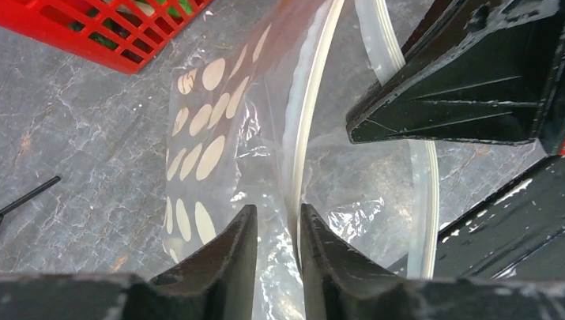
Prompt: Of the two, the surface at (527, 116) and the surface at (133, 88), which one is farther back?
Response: the surface at (133, 88)

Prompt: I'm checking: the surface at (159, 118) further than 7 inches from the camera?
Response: yes

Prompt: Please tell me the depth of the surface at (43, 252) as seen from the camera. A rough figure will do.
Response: 14 inches

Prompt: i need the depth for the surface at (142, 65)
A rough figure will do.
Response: 14 inches

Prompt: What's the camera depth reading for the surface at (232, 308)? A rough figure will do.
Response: 3 inches

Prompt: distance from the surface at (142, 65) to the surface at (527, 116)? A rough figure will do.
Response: 13 inches

